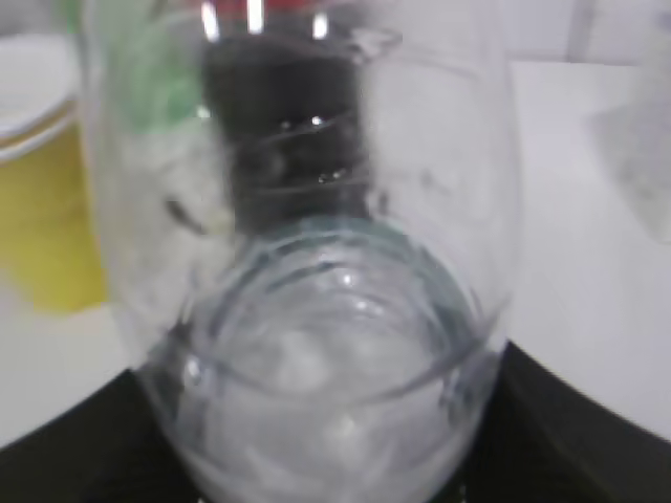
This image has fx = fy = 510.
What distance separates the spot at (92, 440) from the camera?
around 6.8 cm

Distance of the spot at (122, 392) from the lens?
around 8.1 cm

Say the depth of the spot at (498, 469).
around 7.6 cm

